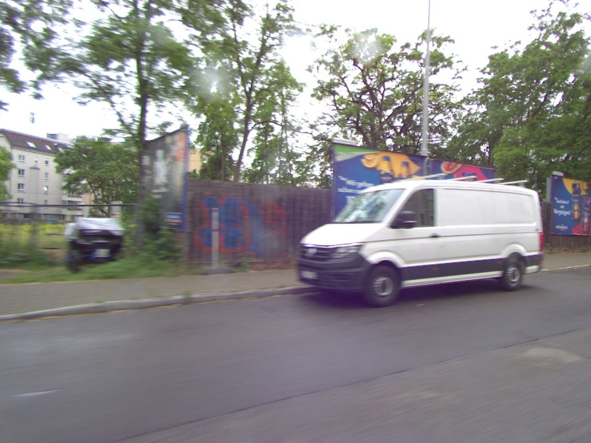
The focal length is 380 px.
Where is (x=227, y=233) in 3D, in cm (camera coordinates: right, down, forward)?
(-178, 29, 1022)

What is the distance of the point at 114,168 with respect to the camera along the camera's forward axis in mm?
72590

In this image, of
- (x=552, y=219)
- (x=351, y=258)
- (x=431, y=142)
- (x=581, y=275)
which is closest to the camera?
(x=351, y=258)

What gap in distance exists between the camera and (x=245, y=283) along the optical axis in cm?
821

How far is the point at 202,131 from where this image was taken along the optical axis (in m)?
31.6

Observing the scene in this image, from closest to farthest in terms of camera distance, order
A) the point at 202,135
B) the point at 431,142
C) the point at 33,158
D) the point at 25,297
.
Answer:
1. the point at 25,297
2. the point at 202,135
3. the point at 431,142
4. the point at 33,158

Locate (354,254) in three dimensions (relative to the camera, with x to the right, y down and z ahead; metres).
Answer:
(1.04, 0.55, 6.64)

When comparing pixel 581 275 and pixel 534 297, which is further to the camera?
pixel 581 275

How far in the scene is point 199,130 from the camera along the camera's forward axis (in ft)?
102

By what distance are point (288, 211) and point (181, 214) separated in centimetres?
291

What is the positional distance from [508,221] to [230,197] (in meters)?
6.80

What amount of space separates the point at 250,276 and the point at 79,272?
12.9 ft

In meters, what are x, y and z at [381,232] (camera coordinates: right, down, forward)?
(1.51, 0.18, 6.63)

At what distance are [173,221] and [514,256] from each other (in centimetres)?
839

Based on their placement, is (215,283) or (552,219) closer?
(215,283)

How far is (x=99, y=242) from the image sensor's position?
10.6 metres

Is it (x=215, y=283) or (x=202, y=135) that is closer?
(x=215, y=283)

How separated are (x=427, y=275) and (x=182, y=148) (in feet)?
21.7

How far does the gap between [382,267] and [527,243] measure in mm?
4195

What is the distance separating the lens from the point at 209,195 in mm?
10013

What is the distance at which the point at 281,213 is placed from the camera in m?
10.9

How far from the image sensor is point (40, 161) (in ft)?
265

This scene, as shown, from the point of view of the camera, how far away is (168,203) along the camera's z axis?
10562 mm
